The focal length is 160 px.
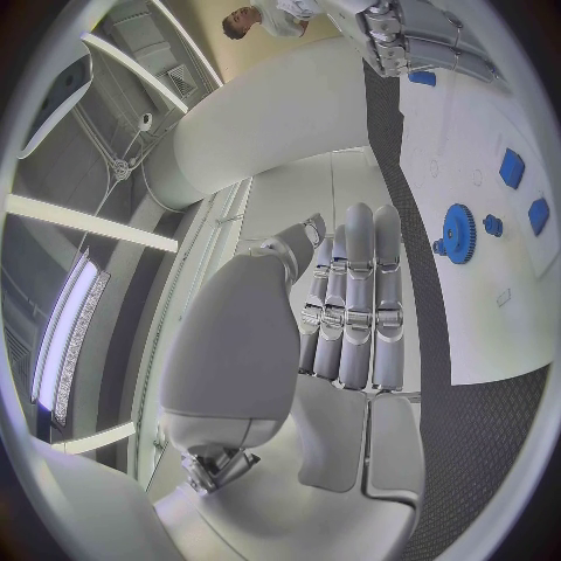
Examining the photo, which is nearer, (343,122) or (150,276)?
(343,122)

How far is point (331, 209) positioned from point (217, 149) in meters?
0.89

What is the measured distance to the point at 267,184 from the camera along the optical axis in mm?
1398

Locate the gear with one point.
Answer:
[457,231]

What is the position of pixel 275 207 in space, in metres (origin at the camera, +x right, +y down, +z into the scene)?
(-0.068, -0.497, 1.265)

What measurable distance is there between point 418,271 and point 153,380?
1.83m

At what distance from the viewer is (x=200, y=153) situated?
3.179 feet

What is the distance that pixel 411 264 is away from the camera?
304mm

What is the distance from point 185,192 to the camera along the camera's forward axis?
4.180 feet

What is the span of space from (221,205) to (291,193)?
1.02 metres

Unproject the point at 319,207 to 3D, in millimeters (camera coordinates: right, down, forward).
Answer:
(266, -442, 1108)

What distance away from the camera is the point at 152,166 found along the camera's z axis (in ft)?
3.58

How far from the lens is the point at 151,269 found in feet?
4.12

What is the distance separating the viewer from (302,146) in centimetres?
83.1

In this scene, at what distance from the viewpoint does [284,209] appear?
4.008 ft

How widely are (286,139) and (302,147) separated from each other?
0.10 m

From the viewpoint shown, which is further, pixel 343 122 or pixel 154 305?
pixel 154 305

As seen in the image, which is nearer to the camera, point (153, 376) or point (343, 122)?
point (343, 122)
